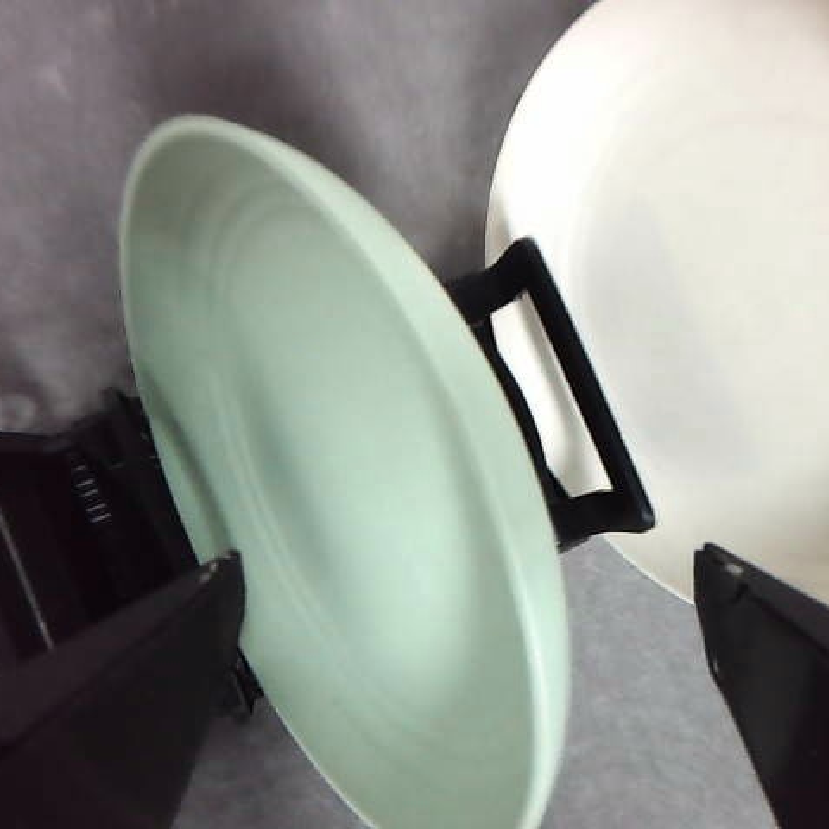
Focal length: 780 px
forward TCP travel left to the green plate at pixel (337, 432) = 0.083 metres
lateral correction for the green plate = 0.036 metres left
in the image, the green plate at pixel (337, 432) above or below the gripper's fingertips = above
